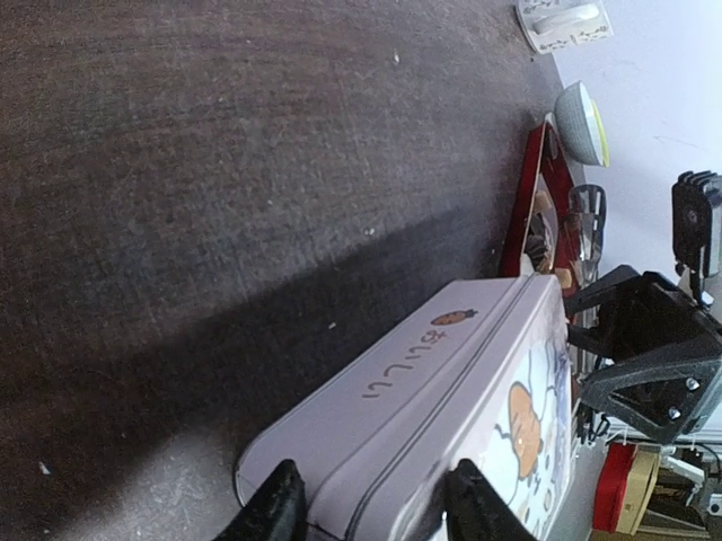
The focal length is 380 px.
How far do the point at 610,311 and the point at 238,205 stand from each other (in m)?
0.231

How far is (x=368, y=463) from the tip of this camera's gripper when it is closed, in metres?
0.005

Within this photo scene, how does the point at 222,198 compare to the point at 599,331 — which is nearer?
the point at 222,198

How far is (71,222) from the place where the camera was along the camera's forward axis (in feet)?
0.281

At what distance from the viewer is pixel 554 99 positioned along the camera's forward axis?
47.9cm

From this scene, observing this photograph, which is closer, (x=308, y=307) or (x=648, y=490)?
(x=308, y=307)

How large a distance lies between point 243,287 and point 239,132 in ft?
0.189

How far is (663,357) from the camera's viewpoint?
0.482ft

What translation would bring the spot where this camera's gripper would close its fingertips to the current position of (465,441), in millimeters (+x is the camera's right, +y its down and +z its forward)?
(25, -8, 5)

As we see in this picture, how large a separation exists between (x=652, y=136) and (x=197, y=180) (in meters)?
0.730

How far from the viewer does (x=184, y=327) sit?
0.111m

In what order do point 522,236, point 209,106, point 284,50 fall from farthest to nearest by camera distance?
point 522,236, point 284,50, point 209,106

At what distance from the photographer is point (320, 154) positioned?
156mm

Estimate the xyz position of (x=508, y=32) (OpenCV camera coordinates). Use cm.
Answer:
(16.2, -29.6, 36.4)

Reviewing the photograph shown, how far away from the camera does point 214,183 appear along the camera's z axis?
0.397 ft

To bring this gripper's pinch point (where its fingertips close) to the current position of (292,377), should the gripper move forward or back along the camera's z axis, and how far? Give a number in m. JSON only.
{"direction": "forward", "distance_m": 0.048}

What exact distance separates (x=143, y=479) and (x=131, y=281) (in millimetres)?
63

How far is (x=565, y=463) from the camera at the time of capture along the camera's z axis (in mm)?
199

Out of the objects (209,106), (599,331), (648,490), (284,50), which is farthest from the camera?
(648,490)

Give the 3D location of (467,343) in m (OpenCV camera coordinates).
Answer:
(0.038, 0.024, 0.144)

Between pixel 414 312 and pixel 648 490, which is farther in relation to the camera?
pixel 648 490

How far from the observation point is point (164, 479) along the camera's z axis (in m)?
0.100

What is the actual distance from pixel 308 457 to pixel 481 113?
27.7 centimetres

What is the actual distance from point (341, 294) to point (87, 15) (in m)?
0.150

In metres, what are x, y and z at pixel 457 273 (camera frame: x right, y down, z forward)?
(0.054, -0.005, 0.232)

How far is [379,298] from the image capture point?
0.179 m

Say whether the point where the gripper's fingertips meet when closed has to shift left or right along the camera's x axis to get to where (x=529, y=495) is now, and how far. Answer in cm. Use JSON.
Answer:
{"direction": "right", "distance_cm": 7.0}
